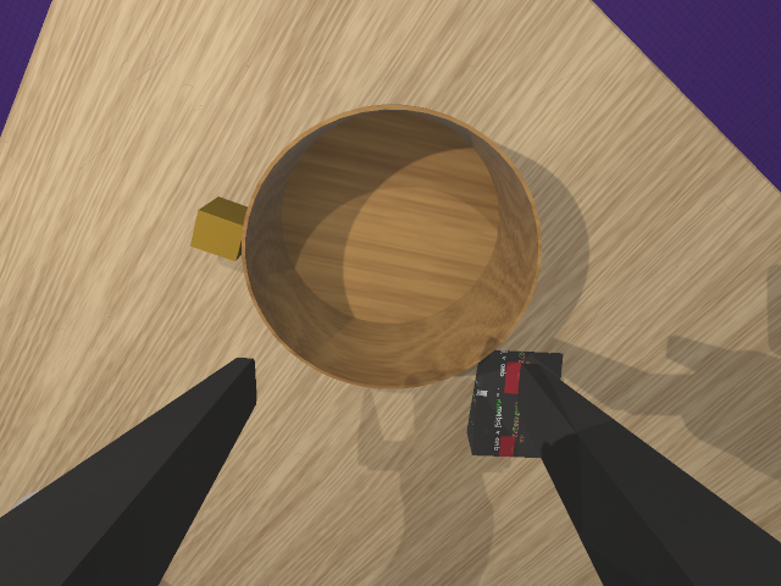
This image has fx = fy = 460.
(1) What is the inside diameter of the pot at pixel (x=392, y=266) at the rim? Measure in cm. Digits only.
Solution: 15.6
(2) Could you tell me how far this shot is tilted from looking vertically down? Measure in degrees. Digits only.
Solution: 24
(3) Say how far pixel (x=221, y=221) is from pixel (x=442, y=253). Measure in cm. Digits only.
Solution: 14.7
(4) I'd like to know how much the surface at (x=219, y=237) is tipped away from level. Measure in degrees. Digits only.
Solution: 0
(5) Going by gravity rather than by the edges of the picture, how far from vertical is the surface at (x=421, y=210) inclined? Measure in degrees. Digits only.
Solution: 90
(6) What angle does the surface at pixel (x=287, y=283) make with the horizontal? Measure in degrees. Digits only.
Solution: 86
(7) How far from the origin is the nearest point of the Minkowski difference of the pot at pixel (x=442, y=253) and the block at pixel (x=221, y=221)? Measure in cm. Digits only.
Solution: 1.1
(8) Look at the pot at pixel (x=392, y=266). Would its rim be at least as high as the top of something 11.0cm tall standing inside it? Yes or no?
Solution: No
